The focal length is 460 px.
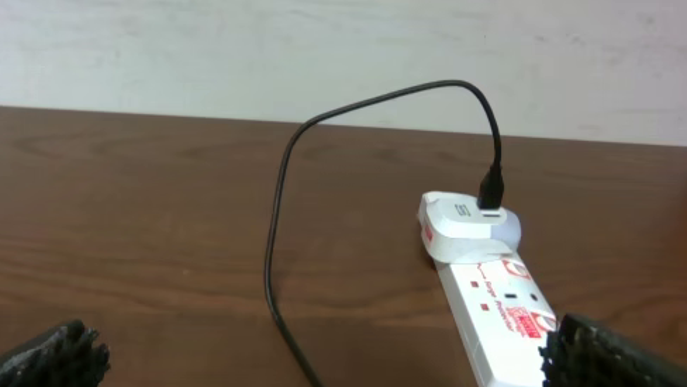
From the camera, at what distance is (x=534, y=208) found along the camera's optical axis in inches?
18.50

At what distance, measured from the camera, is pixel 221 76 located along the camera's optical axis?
1.853 feet

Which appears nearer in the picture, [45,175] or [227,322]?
[227,322]

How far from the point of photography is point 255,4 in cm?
52.5

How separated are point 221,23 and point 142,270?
32.6 cm

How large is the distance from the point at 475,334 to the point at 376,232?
5.38 inches

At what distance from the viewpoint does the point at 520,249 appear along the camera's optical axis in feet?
1.337

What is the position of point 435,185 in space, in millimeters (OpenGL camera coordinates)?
(97, 9, -491)

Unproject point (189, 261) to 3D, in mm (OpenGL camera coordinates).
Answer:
(-122, -53, -354)

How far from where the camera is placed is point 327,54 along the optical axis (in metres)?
0.557

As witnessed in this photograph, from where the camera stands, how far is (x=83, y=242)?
0.360m

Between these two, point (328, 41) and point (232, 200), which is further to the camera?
point (328, 41)

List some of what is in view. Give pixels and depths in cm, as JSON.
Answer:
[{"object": "white adapter", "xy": [466, 223], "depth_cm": 34.3}, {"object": "white power strip", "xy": [501, 317], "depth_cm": 30.5}]

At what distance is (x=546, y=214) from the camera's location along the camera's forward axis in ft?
1.514

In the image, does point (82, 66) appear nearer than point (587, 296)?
No

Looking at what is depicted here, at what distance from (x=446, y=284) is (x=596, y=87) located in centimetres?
39.6

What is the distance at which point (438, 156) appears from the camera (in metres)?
0.549

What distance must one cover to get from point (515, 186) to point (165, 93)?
17.19 inches
